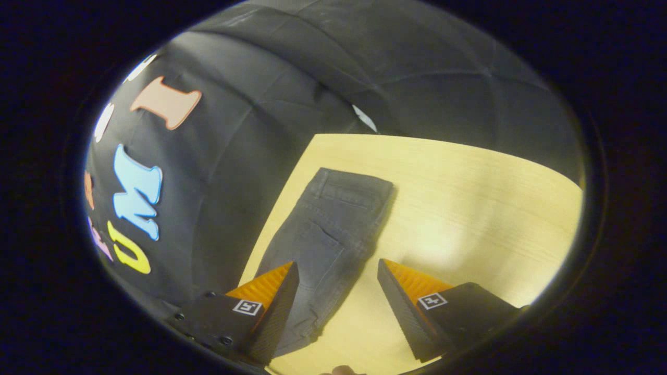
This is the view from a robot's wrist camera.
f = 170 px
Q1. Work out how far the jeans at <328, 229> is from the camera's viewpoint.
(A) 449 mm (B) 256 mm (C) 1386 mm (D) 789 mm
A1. B

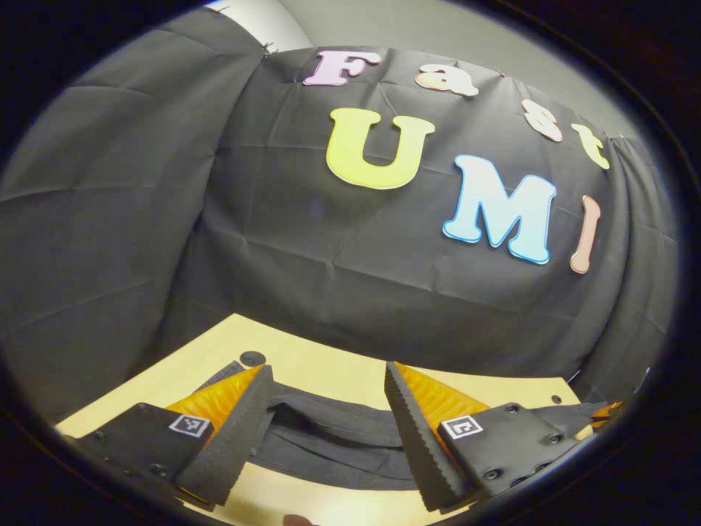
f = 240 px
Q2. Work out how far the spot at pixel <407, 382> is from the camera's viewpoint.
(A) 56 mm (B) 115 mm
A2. B

